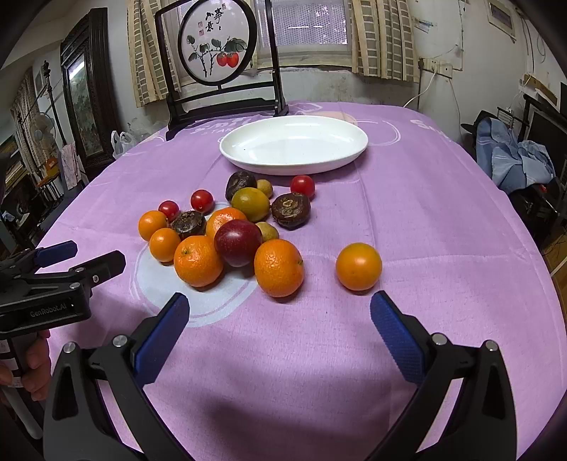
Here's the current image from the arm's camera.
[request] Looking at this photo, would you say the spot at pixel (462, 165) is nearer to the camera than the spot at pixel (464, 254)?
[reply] No.
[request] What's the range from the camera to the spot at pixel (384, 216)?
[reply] 22.4 centimeters.
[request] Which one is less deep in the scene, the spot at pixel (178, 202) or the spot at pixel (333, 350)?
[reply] The spot at pixel (333, 350).
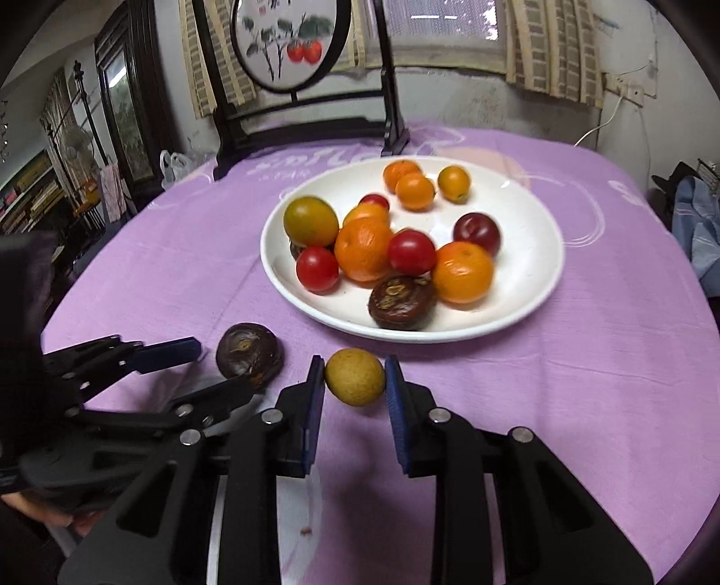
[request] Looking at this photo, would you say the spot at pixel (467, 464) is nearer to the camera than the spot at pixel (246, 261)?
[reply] Yes.
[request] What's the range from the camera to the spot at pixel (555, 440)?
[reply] 10.8 centimeters.
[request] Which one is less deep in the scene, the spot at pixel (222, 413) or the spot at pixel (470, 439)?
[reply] The spot at pixel (470, 439).
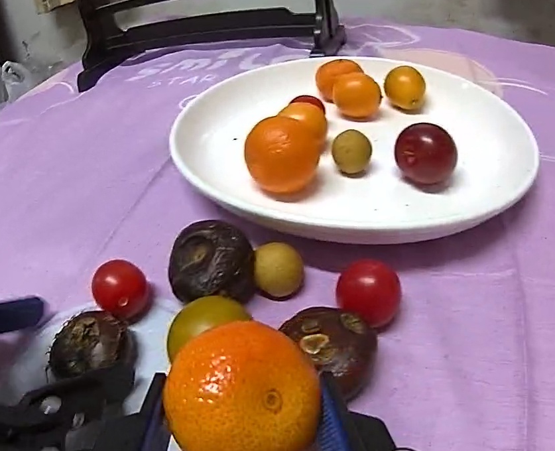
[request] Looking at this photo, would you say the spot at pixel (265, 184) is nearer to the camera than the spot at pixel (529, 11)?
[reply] Yes.
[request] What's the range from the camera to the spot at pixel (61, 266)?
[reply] 22.9 centimeters.
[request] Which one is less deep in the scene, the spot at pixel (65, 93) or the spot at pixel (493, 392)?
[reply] The spot at pixel (493, 392).
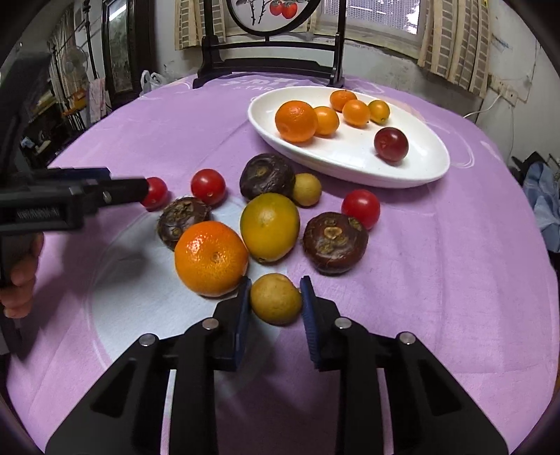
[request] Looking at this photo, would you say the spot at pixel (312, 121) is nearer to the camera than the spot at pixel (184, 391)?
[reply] No.
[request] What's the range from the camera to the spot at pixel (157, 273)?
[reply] 13.1 centimeters.
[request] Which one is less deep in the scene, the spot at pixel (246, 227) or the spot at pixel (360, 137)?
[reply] The spot at pixel (246, 227).
